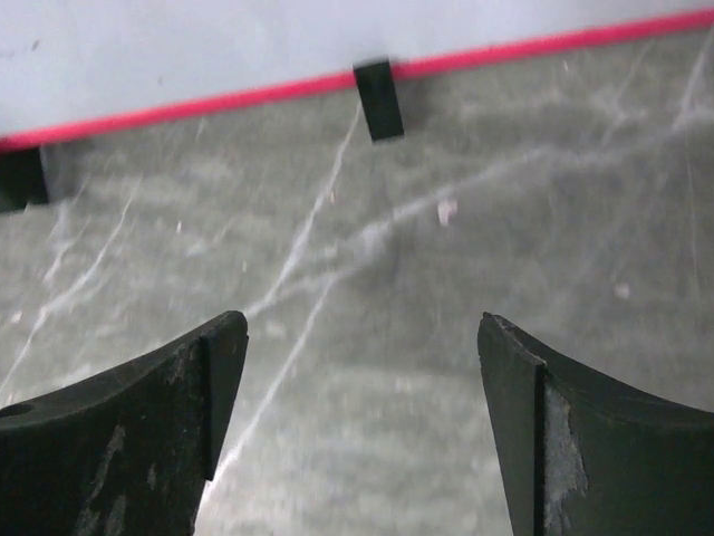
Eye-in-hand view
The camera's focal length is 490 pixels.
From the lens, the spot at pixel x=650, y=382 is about 18 centimetres away.
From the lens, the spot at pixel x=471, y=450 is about 19 centimetres away.
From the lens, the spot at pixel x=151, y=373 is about 10 centimetres away.
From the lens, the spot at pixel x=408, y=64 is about 17 centimetres away.
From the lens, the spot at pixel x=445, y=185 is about 20 centimetres away.
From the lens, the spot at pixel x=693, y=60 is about 18 centimetres away.
